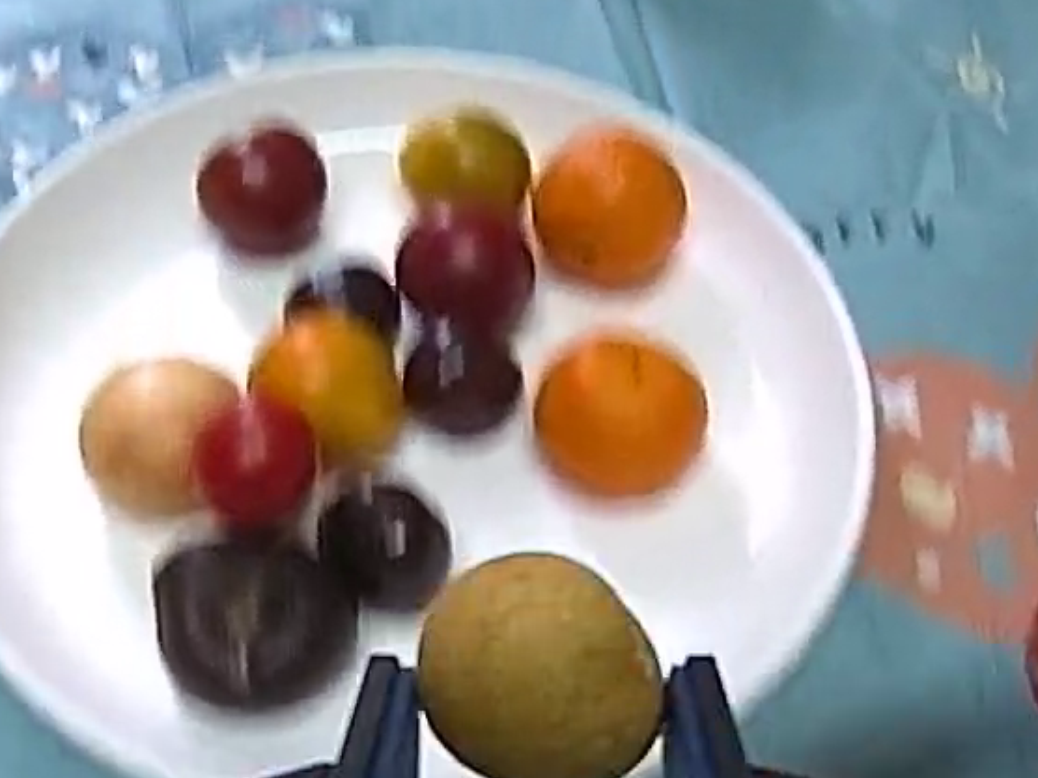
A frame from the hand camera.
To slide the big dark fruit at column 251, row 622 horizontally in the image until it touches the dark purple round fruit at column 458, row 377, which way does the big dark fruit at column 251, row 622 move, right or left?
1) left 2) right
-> 2) right
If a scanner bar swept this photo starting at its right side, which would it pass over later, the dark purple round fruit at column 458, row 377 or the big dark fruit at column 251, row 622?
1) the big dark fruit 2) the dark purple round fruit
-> 1) the big dark fruit
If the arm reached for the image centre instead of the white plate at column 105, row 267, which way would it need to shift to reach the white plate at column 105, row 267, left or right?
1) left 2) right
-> 1) left
